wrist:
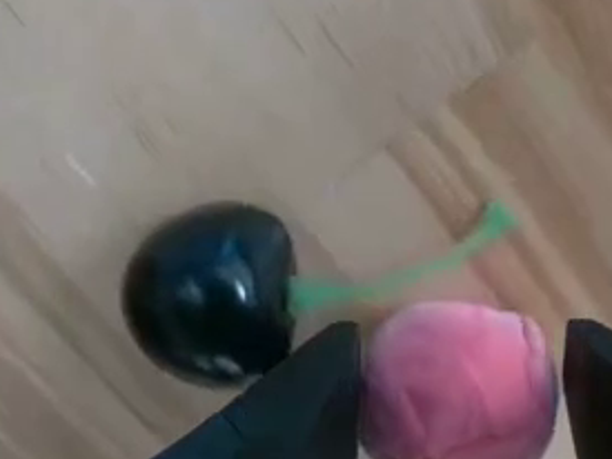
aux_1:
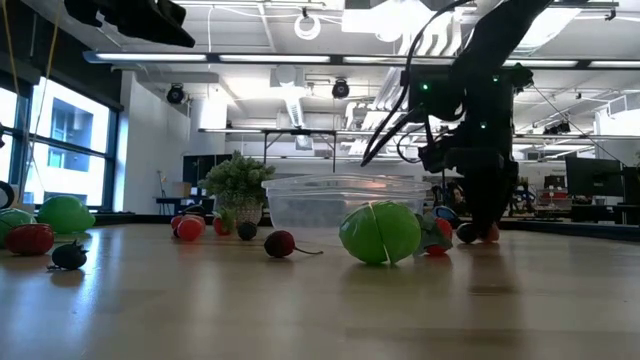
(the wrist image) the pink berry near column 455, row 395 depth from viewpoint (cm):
9
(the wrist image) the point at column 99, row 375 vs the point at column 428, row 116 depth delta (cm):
2
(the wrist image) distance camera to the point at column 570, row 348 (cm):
10
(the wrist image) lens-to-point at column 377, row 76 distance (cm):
10
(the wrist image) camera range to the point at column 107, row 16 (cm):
11
